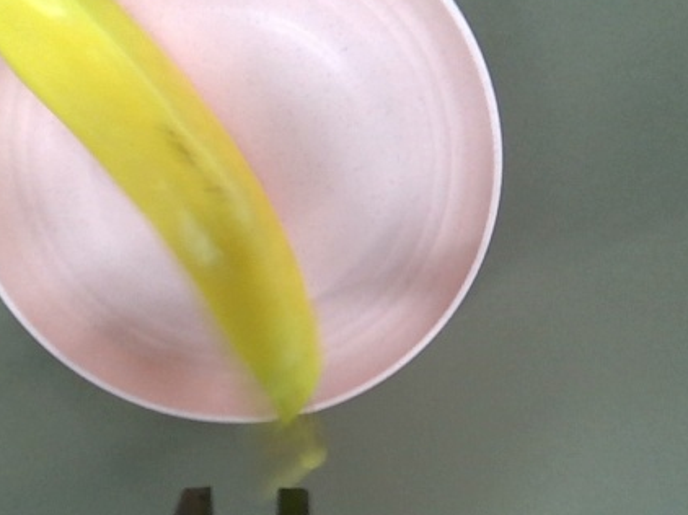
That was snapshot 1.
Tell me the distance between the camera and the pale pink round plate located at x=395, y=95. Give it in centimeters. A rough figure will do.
Estimated at 24 centimetres.
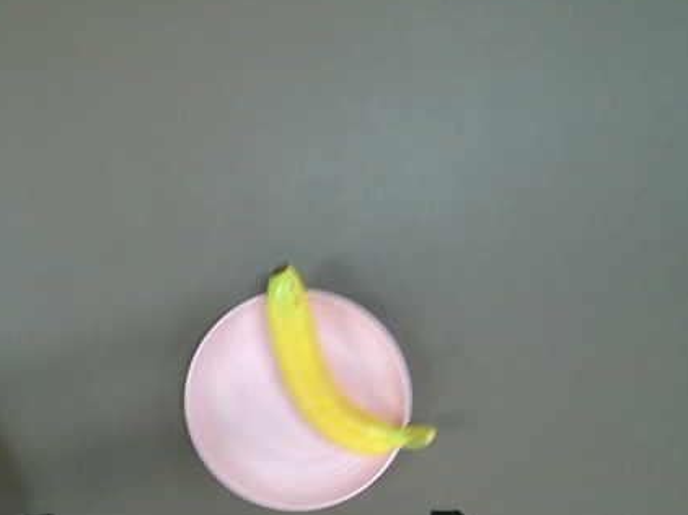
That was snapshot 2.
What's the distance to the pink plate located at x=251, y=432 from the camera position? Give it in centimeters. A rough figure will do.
About 57 centimetres from the camera.
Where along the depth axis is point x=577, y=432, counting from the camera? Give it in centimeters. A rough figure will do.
Somewhere near 59 centimetres.
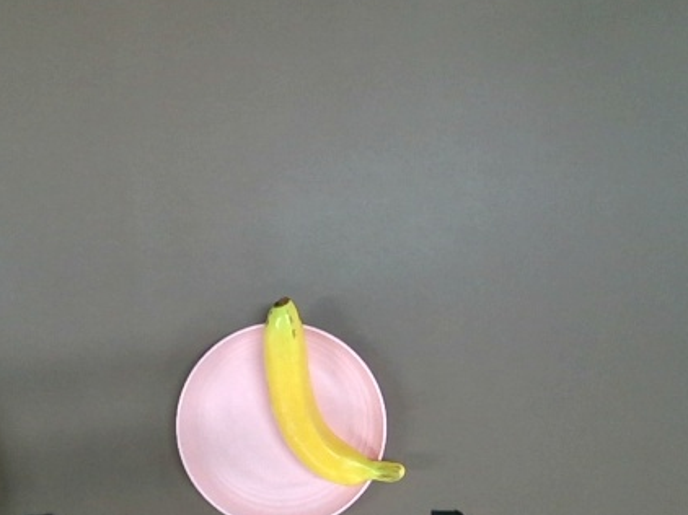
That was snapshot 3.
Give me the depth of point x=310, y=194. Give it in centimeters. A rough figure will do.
Close to 61 centimetres.
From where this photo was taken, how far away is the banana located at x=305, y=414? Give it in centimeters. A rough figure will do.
58 centimetres or so.
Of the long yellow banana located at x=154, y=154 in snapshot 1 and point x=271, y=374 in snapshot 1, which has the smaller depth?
The closer one is the long yellow banana located at x=154, y=154 in snapshot 1.
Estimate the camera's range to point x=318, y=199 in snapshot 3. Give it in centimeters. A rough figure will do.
I'd estimate 62 centimetres.
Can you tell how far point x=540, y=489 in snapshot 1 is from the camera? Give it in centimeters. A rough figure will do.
33 centimetres from the camera.
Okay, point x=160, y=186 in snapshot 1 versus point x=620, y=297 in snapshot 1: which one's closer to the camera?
Point x=160, y=186 in snapshot 1, I think.
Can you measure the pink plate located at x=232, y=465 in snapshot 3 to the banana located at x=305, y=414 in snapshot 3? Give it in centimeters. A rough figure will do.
Straight line: 9 centimetres.
